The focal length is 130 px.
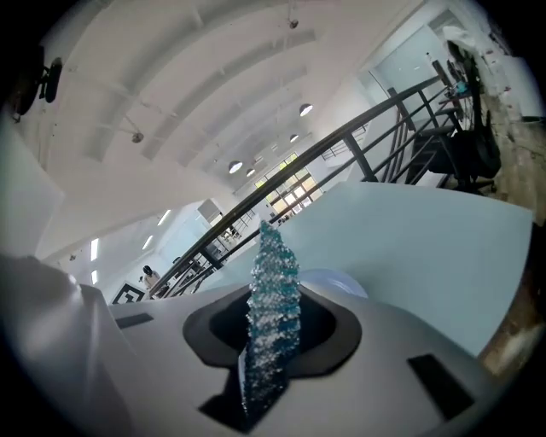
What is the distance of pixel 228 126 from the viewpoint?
3520 mm

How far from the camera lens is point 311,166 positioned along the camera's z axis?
656.8 cm

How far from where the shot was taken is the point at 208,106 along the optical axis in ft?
8.007

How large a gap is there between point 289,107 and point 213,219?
588.7 cm

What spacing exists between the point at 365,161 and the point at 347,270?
89.7cm

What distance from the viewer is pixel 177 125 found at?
2298 mm

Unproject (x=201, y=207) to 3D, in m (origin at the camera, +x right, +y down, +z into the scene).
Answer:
(-3.310, -0.423, 5.363)

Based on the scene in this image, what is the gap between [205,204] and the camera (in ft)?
17.336

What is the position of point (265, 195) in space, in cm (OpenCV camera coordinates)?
(-6.2, -14.9, 85.6)

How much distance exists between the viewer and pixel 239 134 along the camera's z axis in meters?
4.159

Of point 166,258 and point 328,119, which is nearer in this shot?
point 328,119

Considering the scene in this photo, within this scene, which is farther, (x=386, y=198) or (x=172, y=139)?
(x=172, y=139)

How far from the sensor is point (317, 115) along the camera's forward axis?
14.446ft

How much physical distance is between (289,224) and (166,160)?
437.6 cm

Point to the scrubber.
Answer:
(271, 286)

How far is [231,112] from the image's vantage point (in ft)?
10.129

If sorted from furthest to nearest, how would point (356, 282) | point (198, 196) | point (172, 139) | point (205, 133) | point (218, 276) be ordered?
1. point (198, 196)
2. point (205, 133)
3. point (172, 139)
4. point (218, 276)
5. point (356, 282)

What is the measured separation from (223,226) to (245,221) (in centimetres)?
507.2
